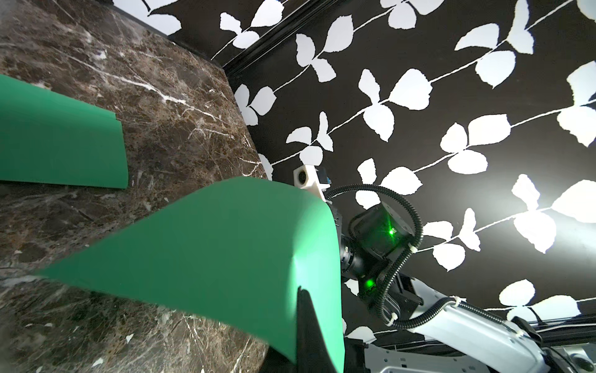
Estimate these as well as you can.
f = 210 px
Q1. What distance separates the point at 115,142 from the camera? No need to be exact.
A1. 275 mm

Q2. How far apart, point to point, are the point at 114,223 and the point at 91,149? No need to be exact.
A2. 86 mm

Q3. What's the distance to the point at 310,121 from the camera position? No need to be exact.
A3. 669 mm

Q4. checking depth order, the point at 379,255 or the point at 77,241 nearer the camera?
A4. The point at 77,241

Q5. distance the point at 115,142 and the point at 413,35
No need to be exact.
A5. 693 mm

